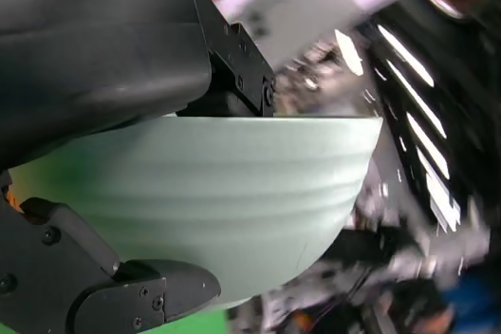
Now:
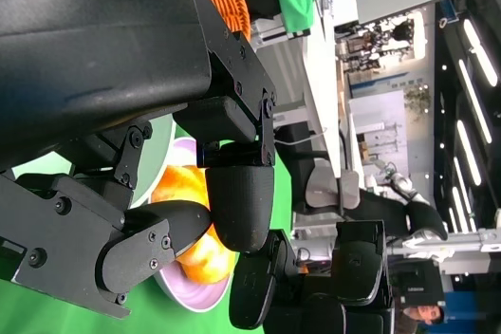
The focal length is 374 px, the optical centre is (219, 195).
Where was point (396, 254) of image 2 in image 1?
[384, 280]
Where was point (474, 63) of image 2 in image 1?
[407, 67]
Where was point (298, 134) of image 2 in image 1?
hidden
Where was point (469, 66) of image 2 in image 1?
[403, 71]
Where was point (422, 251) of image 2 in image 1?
[409, 269]
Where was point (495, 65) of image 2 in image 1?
[426, 64]
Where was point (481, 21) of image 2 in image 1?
[400, 29]
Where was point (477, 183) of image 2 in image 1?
[447, 175]
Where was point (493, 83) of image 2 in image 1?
[430, 82]
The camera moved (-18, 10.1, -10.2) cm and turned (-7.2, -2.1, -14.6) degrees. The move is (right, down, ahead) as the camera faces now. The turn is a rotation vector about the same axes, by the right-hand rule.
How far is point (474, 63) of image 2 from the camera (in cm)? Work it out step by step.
In image 1: (407, 67)
Lens distortion: too large to triangulate
Depth by eye ≈ 509.4 cm
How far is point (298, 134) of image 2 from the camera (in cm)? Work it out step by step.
In image 1: hidden, so can't triangulate
Depth by eye ≈ 178.7 cm
